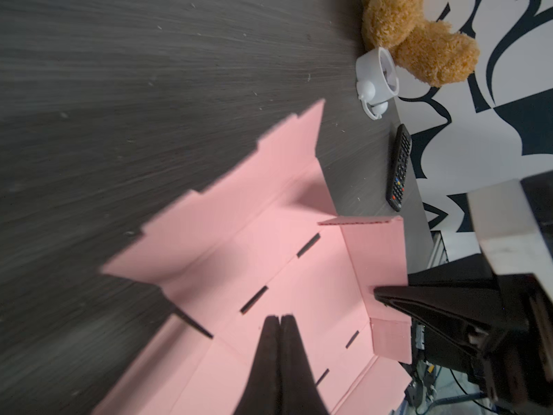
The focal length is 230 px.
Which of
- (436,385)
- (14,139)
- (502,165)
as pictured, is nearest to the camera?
(14,139)

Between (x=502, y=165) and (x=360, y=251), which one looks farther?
(x=502, y=165)

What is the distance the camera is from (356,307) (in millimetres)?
221

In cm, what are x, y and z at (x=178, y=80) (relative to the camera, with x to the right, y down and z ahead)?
(-7.5, -9.2, 17.5)

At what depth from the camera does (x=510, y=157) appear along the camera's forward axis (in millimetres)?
485

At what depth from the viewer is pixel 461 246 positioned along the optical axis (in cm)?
61.1

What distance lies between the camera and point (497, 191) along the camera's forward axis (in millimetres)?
110

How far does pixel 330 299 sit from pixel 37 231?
19.3 cm

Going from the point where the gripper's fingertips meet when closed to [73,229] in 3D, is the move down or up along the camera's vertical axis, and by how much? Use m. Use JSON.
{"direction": "up", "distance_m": 0.036}

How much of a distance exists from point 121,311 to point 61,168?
0.08 meters

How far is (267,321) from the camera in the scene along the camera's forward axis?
90mm

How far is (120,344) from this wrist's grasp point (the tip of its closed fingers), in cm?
10.0

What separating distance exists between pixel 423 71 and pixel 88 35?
0.45m

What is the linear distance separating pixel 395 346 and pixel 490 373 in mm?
87

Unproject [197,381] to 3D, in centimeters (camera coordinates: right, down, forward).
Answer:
(-4.4, 9.1, 13.4)

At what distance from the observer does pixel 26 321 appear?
112 millimetres

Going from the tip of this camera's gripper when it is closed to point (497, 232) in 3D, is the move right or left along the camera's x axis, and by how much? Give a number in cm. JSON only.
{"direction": "right", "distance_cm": 9.7}

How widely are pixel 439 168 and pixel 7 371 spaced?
28.58 inches

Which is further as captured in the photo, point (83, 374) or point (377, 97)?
point (377, 97)

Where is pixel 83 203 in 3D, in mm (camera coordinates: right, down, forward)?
(-107, -2, 130)

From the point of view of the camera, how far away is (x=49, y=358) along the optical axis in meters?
0.12

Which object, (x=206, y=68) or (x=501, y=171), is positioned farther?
(x=501, y=171)

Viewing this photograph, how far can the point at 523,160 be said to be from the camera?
473 mm

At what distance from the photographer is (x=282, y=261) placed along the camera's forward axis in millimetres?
168

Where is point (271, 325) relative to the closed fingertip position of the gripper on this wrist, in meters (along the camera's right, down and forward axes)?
(-0.002, -0.006, -0.008)

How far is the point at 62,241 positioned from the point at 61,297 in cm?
2.6

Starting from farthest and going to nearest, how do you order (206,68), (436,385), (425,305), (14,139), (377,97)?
(436,385) → (377,97) → (206,68) → (425,305) → (14,139)
